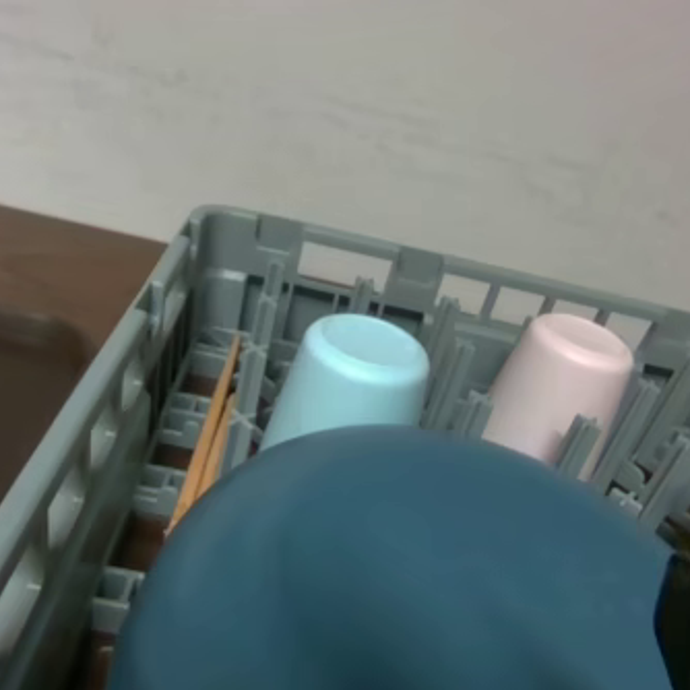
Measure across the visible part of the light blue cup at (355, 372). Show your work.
Actual size ~ 6.2 cm
Edge pixels: (287, 383), (427, 361)
Apparent size = sqrt((427 - 287)**2 + (383 - 361)**2) = 142 px
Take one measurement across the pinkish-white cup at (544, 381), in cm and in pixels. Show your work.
Actual size ~ 6.0 cm
Edge pixels: (505, 366), (616, 411)
Apparent size = sqrt((616 - 505)**2 + (411 - 366)**2) = 120 px
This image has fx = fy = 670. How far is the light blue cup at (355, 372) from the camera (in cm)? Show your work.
Distance from the camera = focal length * actual size / apparent size = 670 * 6.2 / 142 = 29.3 cm
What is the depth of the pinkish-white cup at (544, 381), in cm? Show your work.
Distance from the camera = focal length * actual size / apparent size = 670 * 6.0 / 120 = 33.5 cm
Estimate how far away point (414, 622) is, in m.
0.164
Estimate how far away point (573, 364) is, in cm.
33.5
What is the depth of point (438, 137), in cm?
55.6
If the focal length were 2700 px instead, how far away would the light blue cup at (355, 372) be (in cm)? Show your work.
Distance from the camera = focal length * actual size / apparent size = 2700 * 6.2 / 142 = 117.9 cm
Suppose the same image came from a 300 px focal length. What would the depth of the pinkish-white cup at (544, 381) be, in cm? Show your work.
Distance from the camera = focal length * actual size / apparent size = 300 * 6.0 / 120 = 15.0 cm
